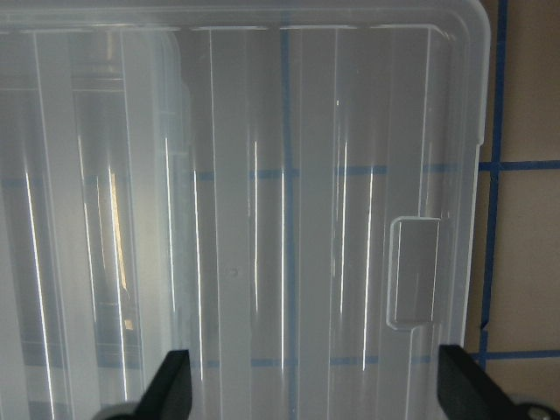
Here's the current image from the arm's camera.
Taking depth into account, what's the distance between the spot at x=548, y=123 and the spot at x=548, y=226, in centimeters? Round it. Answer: around 12 centimeters
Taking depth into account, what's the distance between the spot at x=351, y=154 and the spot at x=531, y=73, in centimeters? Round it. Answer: around 22 centimeters
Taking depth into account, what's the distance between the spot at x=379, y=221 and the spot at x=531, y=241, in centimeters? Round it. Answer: around 19 centimeters
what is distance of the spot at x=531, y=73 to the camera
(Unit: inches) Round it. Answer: around 18 inches
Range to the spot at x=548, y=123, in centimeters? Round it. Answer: around 46 centimeters
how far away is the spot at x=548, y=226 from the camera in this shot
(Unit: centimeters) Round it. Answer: around 48 centimeters
